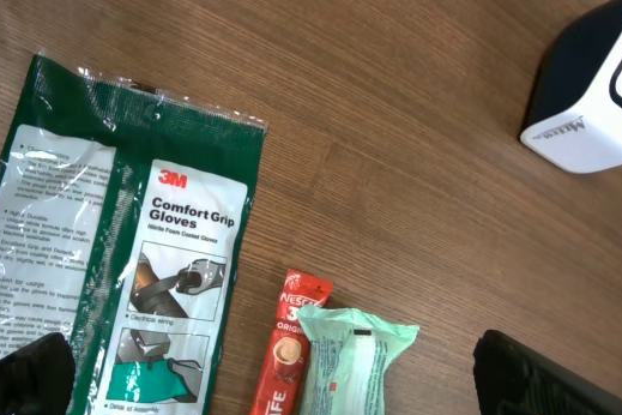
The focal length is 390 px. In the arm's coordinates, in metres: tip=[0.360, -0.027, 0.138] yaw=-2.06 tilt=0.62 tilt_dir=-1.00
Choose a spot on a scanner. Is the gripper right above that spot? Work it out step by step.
Scanner: at (599, 90)
Spot straight below the gripper: (195, 292)
Gap right in the picture ~ 0.280 m
Gap up in the picture ~ 0.143 m
Picture right, in the arm's axes = (cos(yaw), sin(yaw)) = (cos(-2.06), sin(-2.06)) = (-0.470, -0.883)
Picture up, in the arm's axes = (-sin(yaw), cos(yaw)) = (0.883, -0.470)
Move = gap right * picture right + gap up * picture up = 0.280 * (-0.470, -0.883) + 0.143 * (0.883, -0.470) = (-0.005, -0.314) m
New position = tip + move = (0.360, -0.027) + (-0.005, -0.314) = (0.355, -0.341) m
Length of the move = sqrt((-0.005)**2 + (-0.314)**2) = 0.314 m
Lined up (within 0.02 m)? 0.314 >= 0.02, so no
